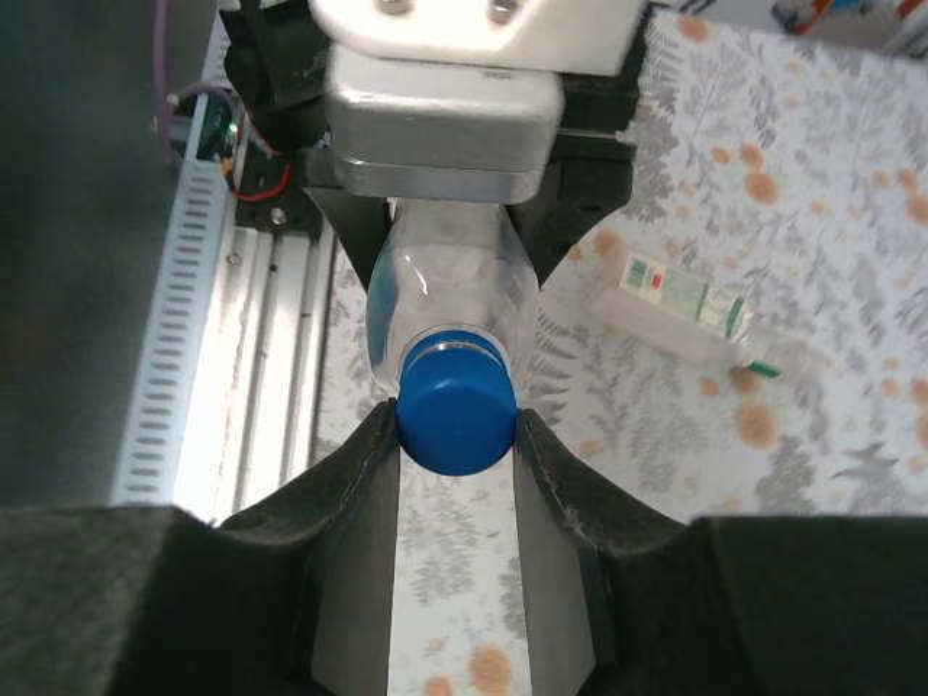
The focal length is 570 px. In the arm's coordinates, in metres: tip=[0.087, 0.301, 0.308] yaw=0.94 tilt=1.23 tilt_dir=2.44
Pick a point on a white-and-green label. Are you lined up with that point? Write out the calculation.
White-and-green label: pixel (682, 308)
Spot straight below the gripper: (460, 419)
Gap right in the image ≈ 0.230 m
Gap up in the image ≈ 0.157 m
Image right, in the arm's axes = (cos(yaw), sin(yaw)) = (cos(0.94), sin(0.94)) = (0.590, 0.808)
Image up, in the arm's axes = (-sin(yaw), cos(yaw)) = (-0.808, 0.590)
Move = gap right × image right + gap up × image up = 0.230 × (0.590, 0.808) + 0.157 × (-0.808, 0.590) = (0.009, 0.278) m
New position = tip + move = (0.087, 0.301) + (0.009, 0.278) = (0.096, 0.579) m
Distance to move = √(0.009² + 0.278²) = 0.278 m
Lined up (within 0.02 m)? 0.278 ≥ 0.02, so no
